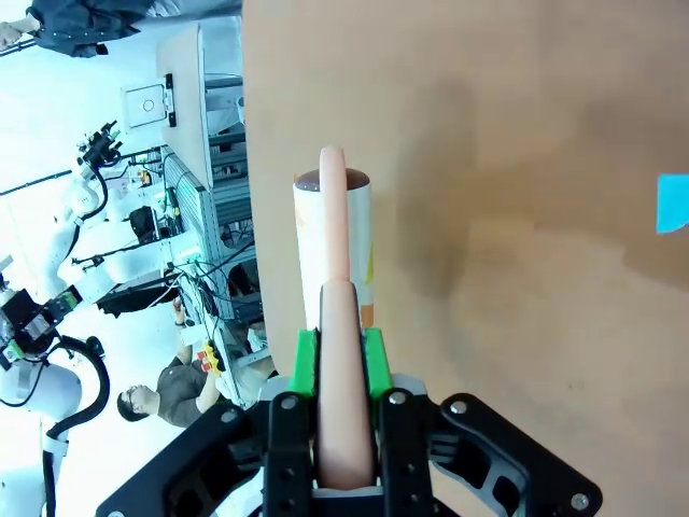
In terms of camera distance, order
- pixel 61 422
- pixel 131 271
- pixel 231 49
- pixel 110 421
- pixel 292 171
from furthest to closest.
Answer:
pixel 110 421 > pixel 231 49 > pixel 131 271 > pixel 61 422 > pixel 292 171

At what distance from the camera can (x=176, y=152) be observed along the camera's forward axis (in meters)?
1.725

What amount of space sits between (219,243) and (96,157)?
2.061 feet

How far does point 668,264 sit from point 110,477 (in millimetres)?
3553

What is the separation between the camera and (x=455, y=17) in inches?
6.90

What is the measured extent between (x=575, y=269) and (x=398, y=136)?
0.458 feet

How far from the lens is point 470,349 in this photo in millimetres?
242

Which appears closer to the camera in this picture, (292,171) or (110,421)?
(292,171)

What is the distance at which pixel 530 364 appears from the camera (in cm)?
20.2

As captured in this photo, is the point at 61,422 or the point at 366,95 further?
the point at 61,422

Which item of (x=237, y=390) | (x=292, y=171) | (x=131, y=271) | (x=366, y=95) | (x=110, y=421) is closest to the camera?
(x=366, y=95)

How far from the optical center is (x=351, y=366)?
0.422 ft

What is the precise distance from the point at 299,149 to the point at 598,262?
0.286 metres

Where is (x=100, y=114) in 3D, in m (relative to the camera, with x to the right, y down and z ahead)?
(-1.599, -0.994, 2.073)

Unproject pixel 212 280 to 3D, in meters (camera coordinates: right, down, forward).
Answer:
(-0.537, 0.056, 1.526)

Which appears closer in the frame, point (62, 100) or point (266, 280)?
point (266, 280)

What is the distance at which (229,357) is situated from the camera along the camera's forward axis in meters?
1.727

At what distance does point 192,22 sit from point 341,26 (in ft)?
7.669

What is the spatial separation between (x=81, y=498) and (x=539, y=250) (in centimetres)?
362.0

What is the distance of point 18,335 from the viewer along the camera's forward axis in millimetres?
369

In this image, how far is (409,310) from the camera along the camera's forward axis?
28.6 centimetres

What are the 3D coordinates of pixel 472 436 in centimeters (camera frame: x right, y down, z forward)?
(3.4, 4.6, 9.5)

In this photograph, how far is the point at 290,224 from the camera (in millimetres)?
428
